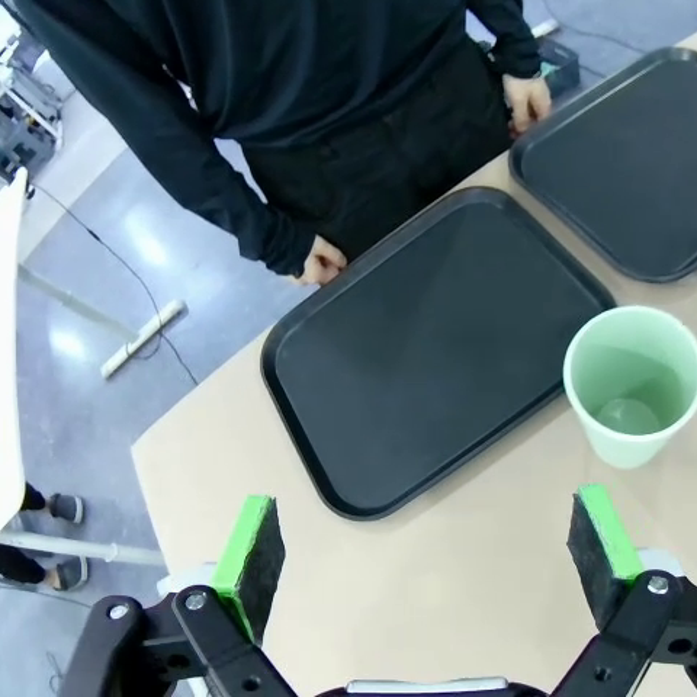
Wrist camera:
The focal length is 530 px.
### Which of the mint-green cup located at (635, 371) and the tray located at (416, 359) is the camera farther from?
tray

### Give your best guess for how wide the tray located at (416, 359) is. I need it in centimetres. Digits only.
33.8

